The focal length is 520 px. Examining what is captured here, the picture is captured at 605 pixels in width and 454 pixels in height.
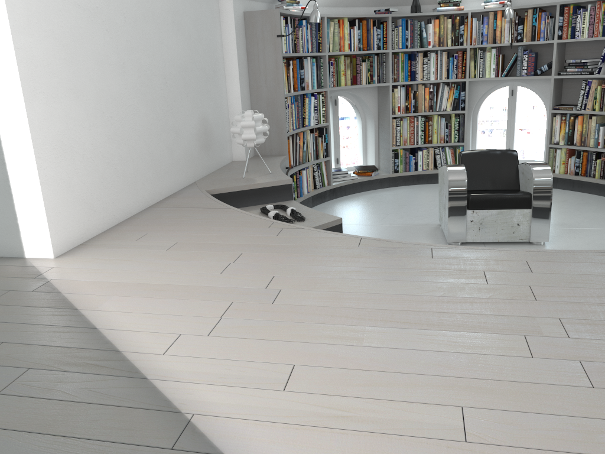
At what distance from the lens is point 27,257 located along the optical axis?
2626mm

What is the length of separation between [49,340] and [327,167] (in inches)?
179

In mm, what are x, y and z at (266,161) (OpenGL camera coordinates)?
(-342, 472, -4931)

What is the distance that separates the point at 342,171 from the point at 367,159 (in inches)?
27.9

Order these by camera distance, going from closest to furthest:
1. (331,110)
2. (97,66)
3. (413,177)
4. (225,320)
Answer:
(225,320), (97,66), (413,177), (331,110)

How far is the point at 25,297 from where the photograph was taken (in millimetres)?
2155

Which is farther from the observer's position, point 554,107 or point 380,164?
point 380,164

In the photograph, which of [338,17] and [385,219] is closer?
[385,219]

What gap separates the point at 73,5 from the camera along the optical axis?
2.72 m

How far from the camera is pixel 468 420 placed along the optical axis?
1.29 meters

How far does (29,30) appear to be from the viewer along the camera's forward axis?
242 centimetres

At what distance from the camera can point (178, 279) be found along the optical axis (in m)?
2.25

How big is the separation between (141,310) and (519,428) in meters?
1.35

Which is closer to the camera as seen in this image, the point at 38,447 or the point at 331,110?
the point at 38,447

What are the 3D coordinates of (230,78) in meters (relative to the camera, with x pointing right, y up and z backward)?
(-0.67, 1.22, -4.82)

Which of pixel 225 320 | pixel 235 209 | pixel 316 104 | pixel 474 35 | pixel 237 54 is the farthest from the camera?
pixel 474 35

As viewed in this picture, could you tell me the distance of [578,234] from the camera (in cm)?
456

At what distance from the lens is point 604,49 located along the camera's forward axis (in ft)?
17.8

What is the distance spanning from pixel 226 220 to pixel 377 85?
12.2 feet

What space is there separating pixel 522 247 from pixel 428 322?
9.59 ft

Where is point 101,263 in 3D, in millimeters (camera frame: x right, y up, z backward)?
(-958, -248, -2493)

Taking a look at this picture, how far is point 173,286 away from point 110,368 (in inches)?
24.0

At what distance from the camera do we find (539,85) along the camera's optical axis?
6.29m
